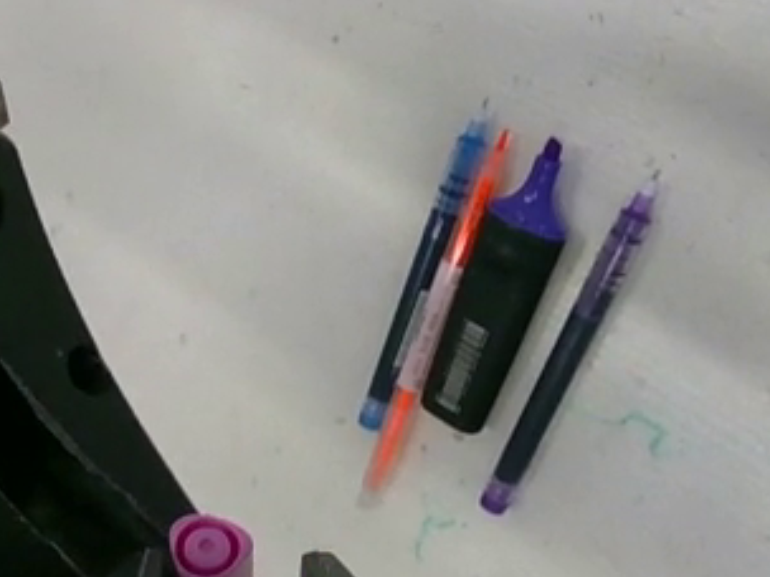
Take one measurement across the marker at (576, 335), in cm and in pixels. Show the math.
True size: about 12.1 cm
Edges: (489, 511), (657, 174)
Size in pixels = sqrt((657 - 489)^2 + (511 - 174)^2) = 377 px
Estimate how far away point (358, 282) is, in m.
0.362
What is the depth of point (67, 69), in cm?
44.7
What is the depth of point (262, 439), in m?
0.410
